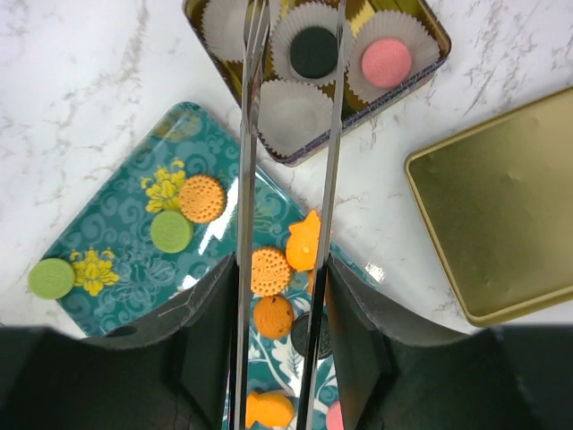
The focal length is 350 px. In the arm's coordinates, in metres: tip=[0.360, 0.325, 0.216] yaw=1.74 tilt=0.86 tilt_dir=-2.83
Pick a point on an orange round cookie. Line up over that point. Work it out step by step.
Orange round cookie: pixel (201, 193)
Spot straight below the gripper: (312, 235)
Offset right in the image ≈ -0.111 m
Offset up in the image ≈ 0.041 m
Image right, in the arm's axes = (cos(yaw), sin(yaw)) = (cos(1.74), sin(1.74)) = (-0.168, 0.986)
Image up, in the arm's axes = (-sin(yaw), cos(yaw)) = (-0.986, -0.168)
Move = offset right × image right + offset up × image up = -0.111 × (-0.168, 0.986) + 0.041 × (-0.986, -0.168) = (-0.022, -0.116) m
New position = tip + move = (0.360, 0.325) + (-0.022, -0.116) = (0.338, 0.209) m
Distance to move = √((-0.022)² + (-0.116)²) = 0.118 m
Already lined up (within 0.02 m)? 0.118 ≥ 0.02, so no
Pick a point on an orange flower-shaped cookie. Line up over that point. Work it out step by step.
Orange flower-shaped cookie: pixel (305, 232)
Spot straight below the gripper: (312, 235)
Offset right in the image ≈ -0.007 m
Offset up in the image ≈ 0.003 m
Image right, in the arm's axes = (cos(yaw), sin(yaw)) = (cos(1.74), sin(1.74)) = (-0.168, 0.986)
Image up, in the arm's axes = (-sin(yaw), cos(yaw)) = (-0.986, -0.168)
Move = offset right × image right + offset up × image up = -0.007 × (-0.168, 0.986) + 0.003 × (-0.986, -0.168) = (-0.002, -0.007) m
New position = tip + move = (0.360, 0.325) + (-0.002, -0.007) = (0.358, 0.318) m
Distance to move = √((-0.002)² + (-0.007)²) = 0.007 m
Already lined up (within 0.02 m)? 0.007 < 0.02, so yes
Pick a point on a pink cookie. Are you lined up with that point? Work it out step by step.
Pink cookie: pixel (387, 60)
Spot straight below the gripper: (312, 235)
Offset right in the image ≈ 0.068 m
Offset up in the image ≈ 0.158 m
Image right, in the arm's axes = (cos(yaw), sin(yaw)) = (cos(1.74), sin(1.74)) = (-0.168, 0.986)
Image up, in the arm's axes = (-sin(yaw), cos(yaw)) = (-0.986, -0.168)
Move = offset right × image right + offset up × image up = 0.068 × (-0.168, 0.986) + 0.158 × (-0.986, -0.168) = (-0.167, 0.041) m
New position = tip + move = (0.360, 0.325) + (-0.167, 0.041) = (0.193, 0.366) m
Distance to move = √((-0.167)² + 0.041²) = 0.172 m
Lined up (within 0.02 m)? 0.172 ≥ 0.02, so no
